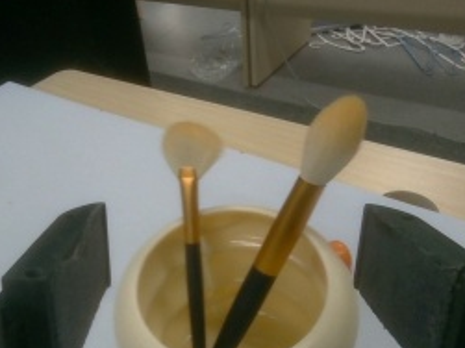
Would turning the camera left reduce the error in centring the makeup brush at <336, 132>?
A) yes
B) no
B) no
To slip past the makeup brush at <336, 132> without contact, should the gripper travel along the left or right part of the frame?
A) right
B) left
B) left
